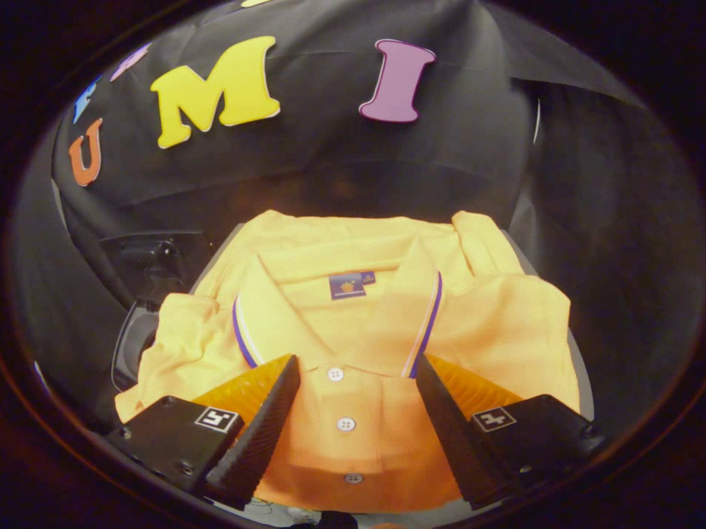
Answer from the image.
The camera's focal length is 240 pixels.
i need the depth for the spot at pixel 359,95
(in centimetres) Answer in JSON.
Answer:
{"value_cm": 38.7}
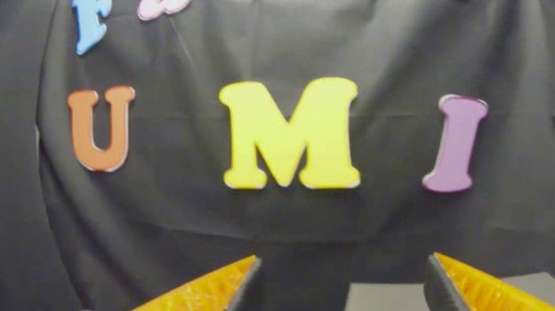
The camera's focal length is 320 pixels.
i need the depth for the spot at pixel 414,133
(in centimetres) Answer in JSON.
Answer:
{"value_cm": 74.9}
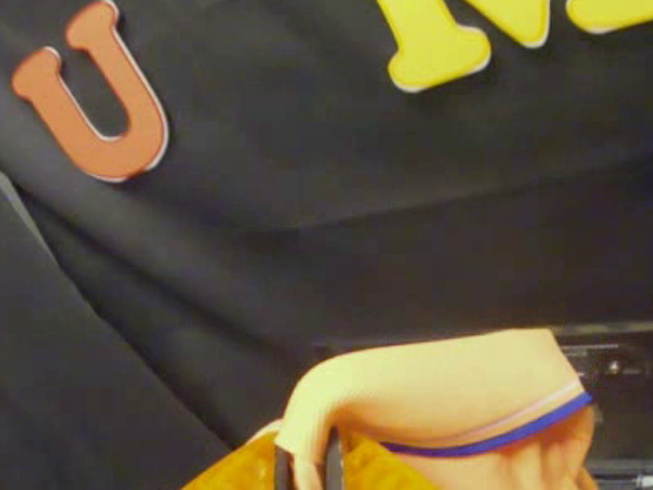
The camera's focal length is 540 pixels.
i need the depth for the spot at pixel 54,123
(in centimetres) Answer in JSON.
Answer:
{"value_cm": 80.7}
